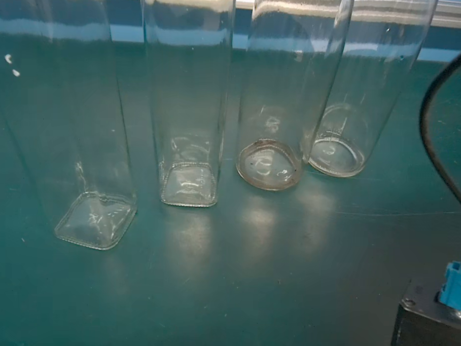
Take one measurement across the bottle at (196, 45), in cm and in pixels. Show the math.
Physical size ≈ 5.2 cm
Endpoints: (145, 45), (231, 45)
Apparent size = 231 - 145 = 86 px
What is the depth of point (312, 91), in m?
0.25
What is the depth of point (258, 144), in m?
0.29
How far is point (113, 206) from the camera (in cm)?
24.4
